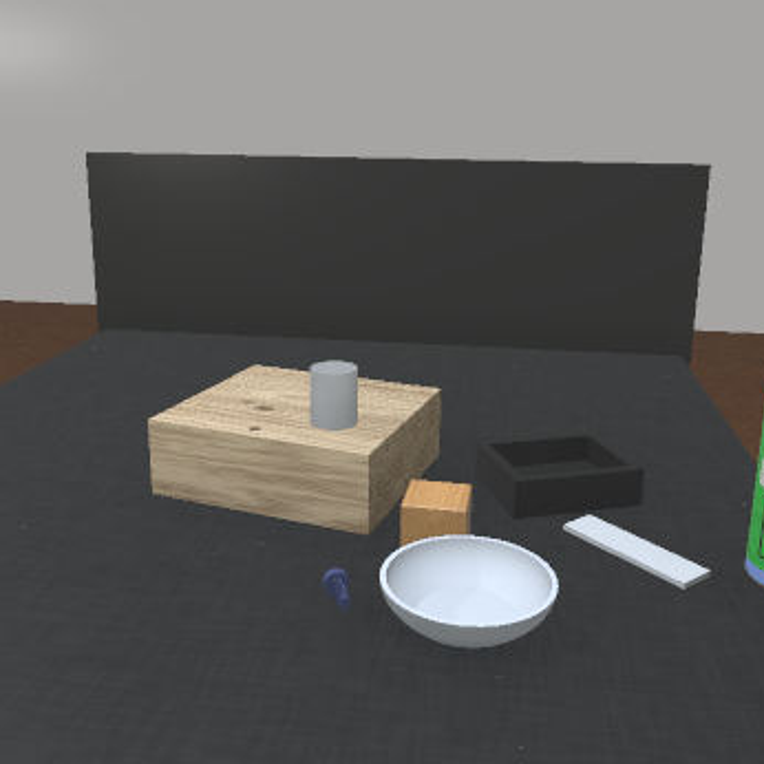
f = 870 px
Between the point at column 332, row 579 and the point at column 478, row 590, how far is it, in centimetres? 8.6
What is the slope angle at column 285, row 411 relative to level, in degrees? 0
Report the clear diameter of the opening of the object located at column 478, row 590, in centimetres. 9.1
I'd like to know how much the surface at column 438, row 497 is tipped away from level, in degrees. 2
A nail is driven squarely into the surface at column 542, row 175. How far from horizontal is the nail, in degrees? 0
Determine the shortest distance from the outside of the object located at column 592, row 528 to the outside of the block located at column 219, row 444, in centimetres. 12.0
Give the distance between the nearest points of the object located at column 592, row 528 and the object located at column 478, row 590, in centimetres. 8.1
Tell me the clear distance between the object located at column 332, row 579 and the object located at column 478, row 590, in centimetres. 2.1
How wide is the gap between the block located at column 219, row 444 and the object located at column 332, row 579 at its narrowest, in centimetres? 7.1
